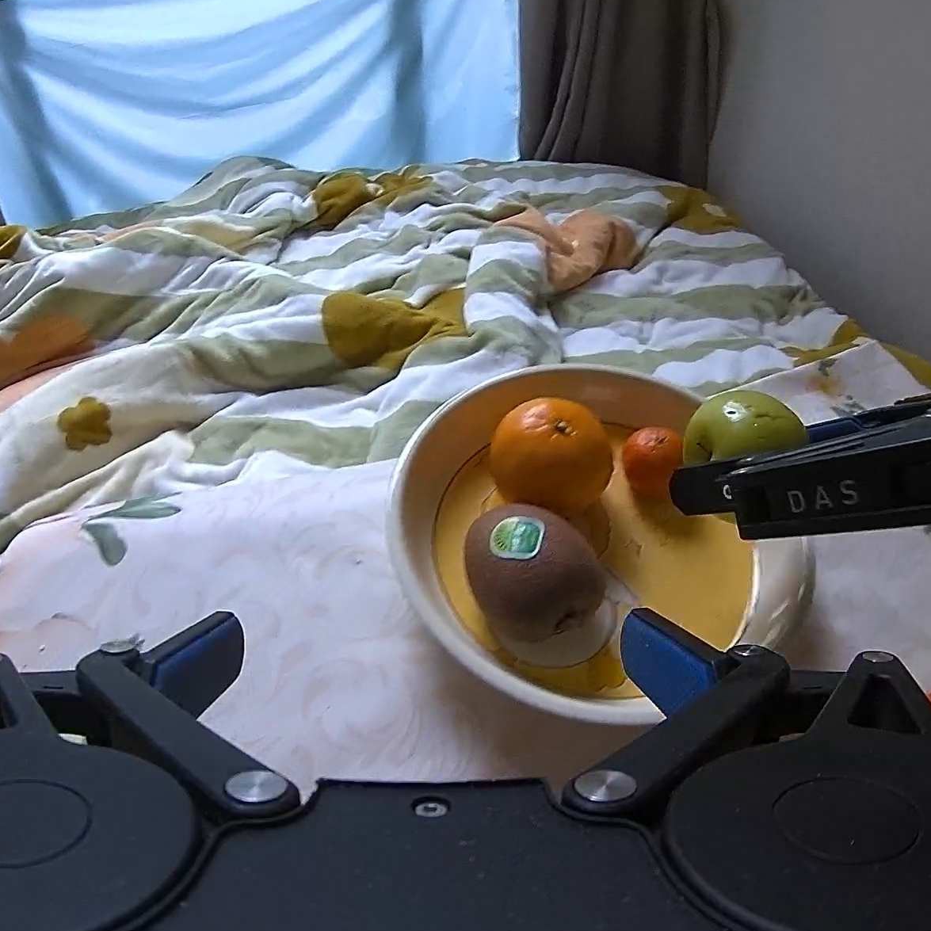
Does the kiwi at (538, 581) stretch wider than 0.1 meters? Answer: No.
